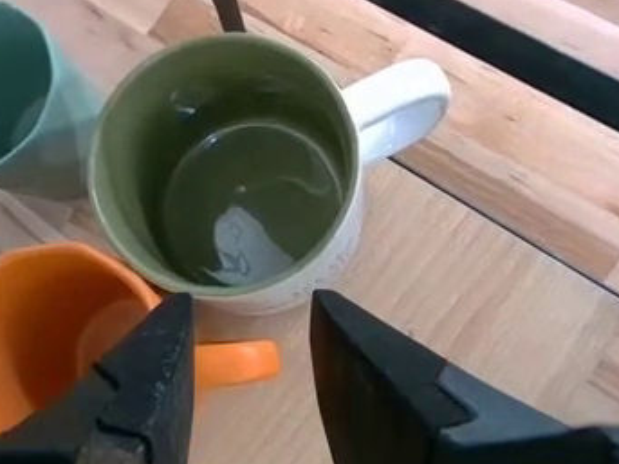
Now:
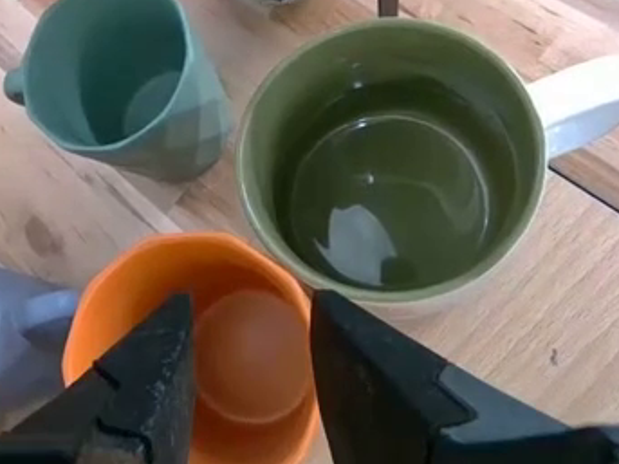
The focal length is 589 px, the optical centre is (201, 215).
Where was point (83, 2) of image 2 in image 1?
out of view
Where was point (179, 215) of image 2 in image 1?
[72, 232]
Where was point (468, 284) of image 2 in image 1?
[297, 272]
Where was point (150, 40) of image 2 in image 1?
[29, 63]
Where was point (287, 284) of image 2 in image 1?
[136, 286]
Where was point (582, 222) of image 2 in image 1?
[427, 211]
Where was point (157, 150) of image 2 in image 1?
[35, 168]
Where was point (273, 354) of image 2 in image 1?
hidden
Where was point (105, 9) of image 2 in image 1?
out of view
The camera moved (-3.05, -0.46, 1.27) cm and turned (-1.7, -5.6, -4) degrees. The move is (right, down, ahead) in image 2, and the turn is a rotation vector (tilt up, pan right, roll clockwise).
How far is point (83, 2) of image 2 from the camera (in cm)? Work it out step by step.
Match in image 1: out of view, so can't triangulate
Estimated depth ≈ 29.0 cm
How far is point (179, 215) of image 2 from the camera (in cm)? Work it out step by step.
Match in image 1: (72, 232)
Lens distortion: small
With the camera's turn undone = (72, 232) rotated by (1.7, 5.6, 4) degrees = (131, 207)
Shift in x = 131 − 179 = -48 px
Pixels from centre = 131 − 201 = -70 px
Depth = (focal length × move right − pixels from centre × move ahead) ÷ shift = (589 × (-3.05) − (-70) × 1.27) ÷ (-48) = (-1796.45 − (-88.9)) ÷ (-48) = -1707.55 ÷ (-48) = 35.6 cm
